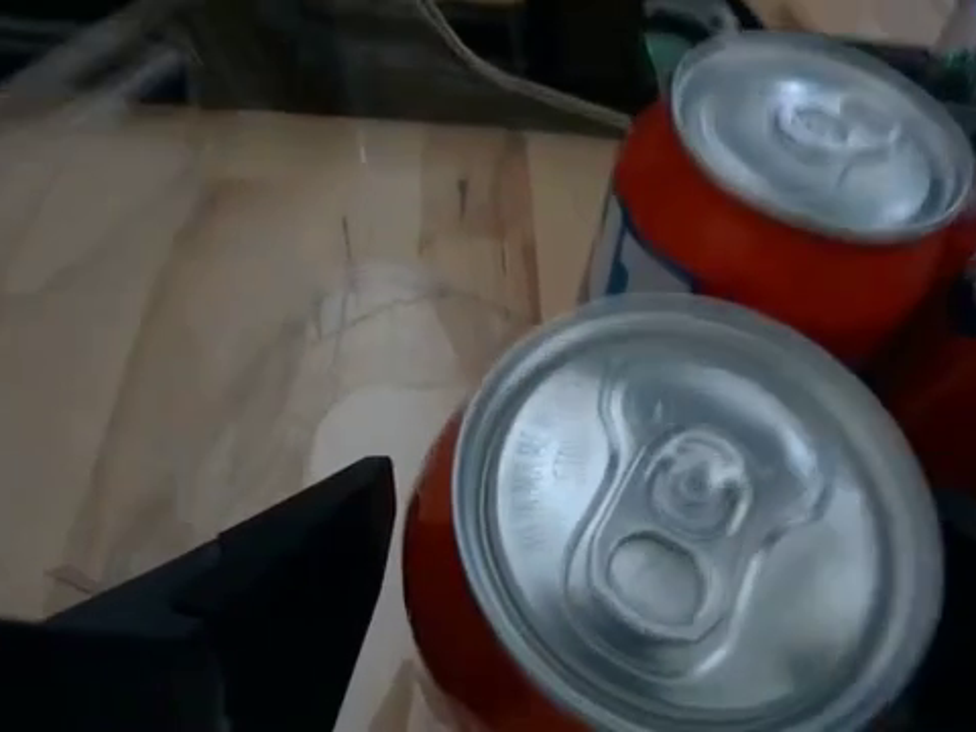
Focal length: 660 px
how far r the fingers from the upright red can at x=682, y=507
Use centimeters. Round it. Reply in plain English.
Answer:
The upright red can at x=682, y=507 lies roughly 4 cm from the fingertips.
